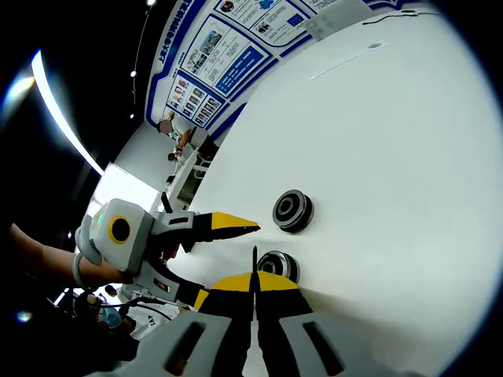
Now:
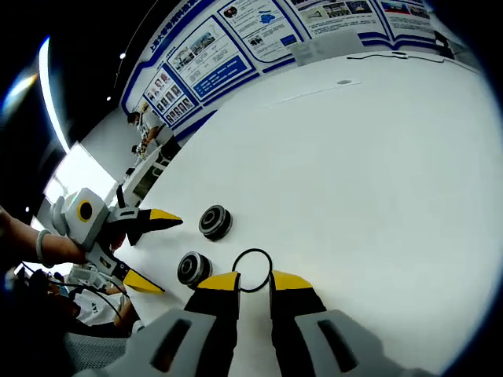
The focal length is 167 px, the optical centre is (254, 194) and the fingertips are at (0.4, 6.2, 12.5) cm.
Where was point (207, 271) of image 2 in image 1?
[294, 273]
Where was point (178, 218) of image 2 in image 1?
[252, 223]
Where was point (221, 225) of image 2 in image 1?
[303, 213]
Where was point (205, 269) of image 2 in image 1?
[293, 270]
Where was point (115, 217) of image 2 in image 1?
[162, 226]
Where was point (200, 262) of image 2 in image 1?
[287, 263]
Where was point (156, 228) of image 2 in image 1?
[223, 237]
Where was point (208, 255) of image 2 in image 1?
[291, 252]
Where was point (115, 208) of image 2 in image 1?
[162, 214]
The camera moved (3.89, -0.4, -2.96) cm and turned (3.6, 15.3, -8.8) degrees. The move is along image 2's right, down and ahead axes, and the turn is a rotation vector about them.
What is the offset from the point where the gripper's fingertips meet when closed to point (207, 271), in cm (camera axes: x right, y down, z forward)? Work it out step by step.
Match in image 1: (294, 273)
Lens distortion: too large to triangulate
Depth: about 16.0 cm
Right of the camera: about -5.1 cm
Down from the camera: about 8.4 cm
From the fingertips = (right, down, depth) - fingertips = (-5.1, 8.4, 16.0) - (0.4, 6.2, 12.5) = (-5.5, 2.2, 3.5) cm
Would the fingertips close on that exact spot? no
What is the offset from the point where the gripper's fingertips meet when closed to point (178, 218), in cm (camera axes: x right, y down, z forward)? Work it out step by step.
Match in image 1: (252, 223)
Lens distortion: too large to triangulate
Depth: about 20.4 cm
Right of the camera: about -10.2 cm
Down from the camera: about 3.3 cm
From the fingertips = (right, down, depth) - fingertips = (-10.2, 3.3, 20.4) - (0.4, 6.2, 12.5) = (-10.6, -2.9, 7.9) cm
Would the fingertips close on that exact spot? no
